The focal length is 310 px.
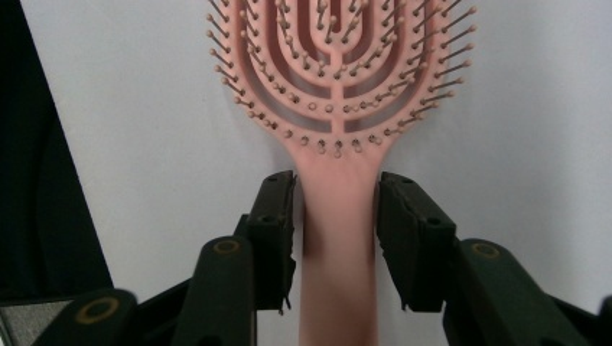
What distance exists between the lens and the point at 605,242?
11.4cm

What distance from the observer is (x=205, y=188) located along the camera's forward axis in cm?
11.3

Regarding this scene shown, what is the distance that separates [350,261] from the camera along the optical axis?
0.083m

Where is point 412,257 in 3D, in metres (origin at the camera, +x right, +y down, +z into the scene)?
(0.023, 0.019, 0.069)

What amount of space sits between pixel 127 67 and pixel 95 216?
0.056m

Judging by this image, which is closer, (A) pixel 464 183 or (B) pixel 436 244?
(B) pixel 436 244

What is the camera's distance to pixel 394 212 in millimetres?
78

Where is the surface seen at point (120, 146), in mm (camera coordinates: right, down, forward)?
(-66, -9, 111)

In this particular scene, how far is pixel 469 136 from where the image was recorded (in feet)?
0.359

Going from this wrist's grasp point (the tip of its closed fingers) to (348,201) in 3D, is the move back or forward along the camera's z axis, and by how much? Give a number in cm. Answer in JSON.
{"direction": "back", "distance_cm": 3.0}

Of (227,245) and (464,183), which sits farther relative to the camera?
(464,183)

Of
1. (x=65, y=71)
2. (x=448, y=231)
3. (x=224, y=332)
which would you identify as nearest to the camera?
(x=224, y=332)

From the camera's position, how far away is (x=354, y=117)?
78 millimetres

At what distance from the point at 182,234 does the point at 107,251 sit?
0.030 m

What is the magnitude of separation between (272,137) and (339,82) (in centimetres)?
4.0

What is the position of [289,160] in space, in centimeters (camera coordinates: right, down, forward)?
(-0.5, -0.4, 10.7)

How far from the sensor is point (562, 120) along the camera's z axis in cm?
10.8

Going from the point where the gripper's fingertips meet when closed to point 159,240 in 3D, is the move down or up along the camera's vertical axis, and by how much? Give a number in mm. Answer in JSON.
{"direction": "down", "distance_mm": 19}

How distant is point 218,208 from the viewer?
11.4 cm

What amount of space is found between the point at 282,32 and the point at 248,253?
53mm

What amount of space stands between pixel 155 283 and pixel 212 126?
64 mm

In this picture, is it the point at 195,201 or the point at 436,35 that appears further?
the point at 195,201

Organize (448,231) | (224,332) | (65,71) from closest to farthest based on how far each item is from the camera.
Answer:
(224,332) → (448,231) → (65,71)

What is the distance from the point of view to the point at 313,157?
0.081 meters

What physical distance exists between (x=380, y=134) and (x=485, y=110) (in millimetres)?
53

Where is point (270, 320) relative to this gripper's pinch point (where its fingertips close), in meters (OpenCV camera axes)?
(-0.021, 0.047, 0.001)

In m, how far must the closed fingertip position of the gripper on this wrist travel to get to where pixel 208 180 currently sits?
0.044
